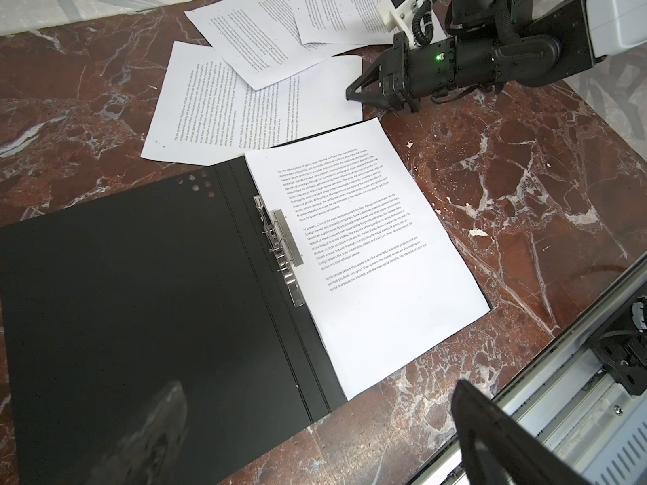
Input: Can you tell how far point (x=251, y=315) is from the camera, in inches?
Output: 11.6
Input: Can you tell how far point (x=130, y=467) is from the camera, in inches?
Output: 2.7
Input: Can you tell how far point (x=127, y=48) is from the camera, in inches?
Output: 15.8
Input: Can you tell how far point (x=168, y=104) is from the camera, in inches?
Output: 14.8
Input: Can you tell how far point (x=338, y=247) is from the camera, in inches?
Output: 13.3
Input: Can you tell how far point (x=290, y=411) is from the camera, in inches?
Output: 10.6
